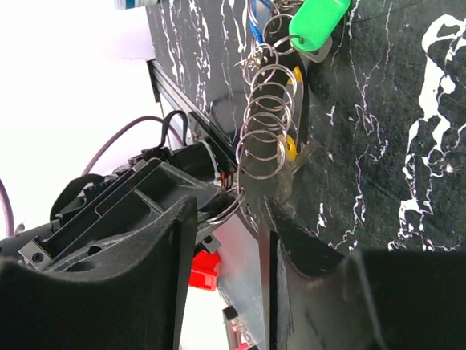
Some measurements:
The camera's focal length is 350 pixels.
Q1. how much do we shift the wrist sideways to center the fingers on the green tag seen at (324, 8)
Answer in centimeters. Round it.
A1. 6 centimeters to the right.

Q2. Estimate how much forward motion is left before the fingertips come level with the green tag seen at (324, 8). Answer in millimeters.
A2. 113 millimeters in the pointing direction.

